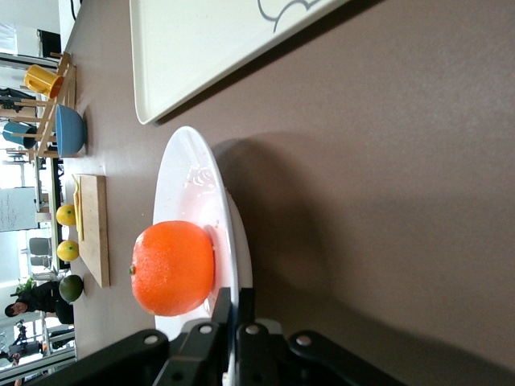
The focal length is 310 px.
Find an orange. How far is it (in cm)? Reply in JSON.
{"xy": [172, 269], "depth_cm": 20.8}
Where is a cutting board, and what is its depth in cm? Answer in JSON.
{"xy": [93, 249], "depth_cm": 71.7}
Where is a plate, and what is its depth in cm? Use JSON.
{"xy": [191, 195], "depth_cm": 26.2}
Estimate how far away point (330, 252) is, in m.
0.175
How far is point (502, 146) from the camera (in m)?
0.109
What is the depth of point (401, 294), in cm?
14.2
